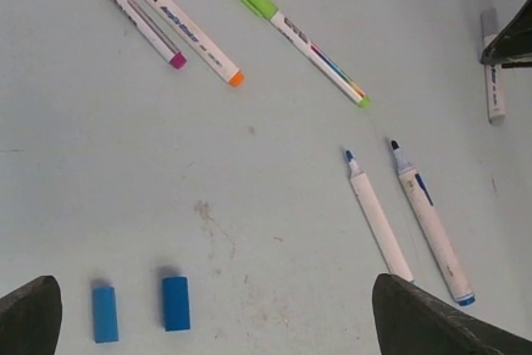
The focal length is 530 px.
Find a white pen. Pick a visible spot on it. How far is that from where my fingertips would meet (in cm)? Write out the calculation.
Where the fingertips would meet: pixel (217, 288), depth ≈ 14.9 cm
White pen: pixel (410, 178), depth ≈ 40.9 cm
Forward = object depth - fingertip depth = 40.9 - 14.9 = 26.0 cm
Right of the fingertips ≈ 14.7 cm
Down from the fingertips ≈ -5.4 cm
Distance = √(forward² + right² + down²) = √(26.0² + 14.7² + (-5.4)²) = 30.4 cm
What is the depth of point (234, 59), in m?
0.372
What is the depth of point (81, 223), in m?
0.300
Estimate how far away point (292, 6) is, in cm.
40.6
